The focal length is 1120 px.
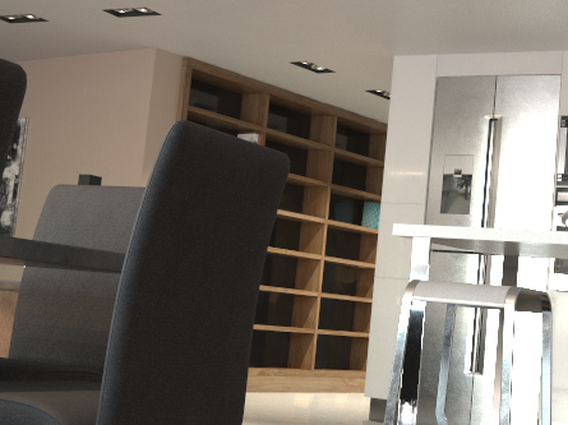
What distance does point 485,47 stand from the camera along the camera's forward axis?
727 centimetres

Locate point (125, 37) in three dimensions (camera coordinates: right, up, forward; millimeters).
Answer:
(-1122, 1249, 8069)

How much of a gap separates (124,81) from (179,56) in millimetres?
447

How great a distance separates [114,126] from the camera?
8469 mm

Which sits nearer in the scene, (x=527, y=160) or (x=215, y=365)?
(x=215, y=365)

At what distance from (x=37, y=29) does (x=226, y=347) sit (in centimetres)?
648

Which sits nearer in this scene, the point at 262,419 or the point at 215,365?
the point at 215,365

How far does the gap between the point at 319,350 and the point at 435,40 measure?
153 inches

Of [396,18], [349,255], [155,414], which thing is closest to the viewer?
[155,414]

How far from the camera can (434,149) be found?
7.52 metres

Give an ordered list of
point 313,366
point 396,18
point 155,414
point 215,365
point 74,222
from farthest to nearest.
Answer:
point 313,366, point 396,18, point 74,222, point 215,365, point 155,414

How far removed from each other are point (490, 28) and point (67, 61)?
12.0 ft

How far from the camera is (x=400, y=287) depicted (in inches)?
296

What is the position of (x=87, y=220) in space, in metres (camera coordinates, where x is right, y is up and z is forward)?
(-0.53, -0.02, 3.06)

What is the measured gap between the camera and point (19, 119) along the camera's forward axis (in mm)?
9174

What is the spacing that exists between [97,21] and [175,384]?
19.9 ft

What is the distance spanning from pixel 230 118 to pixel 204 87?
0.37 metres

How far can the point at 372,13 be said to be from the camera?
674cm

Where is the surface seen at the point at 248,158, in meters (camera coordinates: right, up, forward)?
(-0.06, 0.10, 1.99)

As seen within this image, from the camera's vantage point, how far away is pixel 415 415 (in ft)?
12.1

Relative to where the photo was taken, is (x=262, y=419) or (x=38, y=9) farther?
(x=38, y=9)

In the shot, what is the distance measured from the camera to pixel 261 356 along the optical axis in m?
9.61

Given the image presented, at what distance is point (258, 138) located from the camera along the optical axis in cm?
913
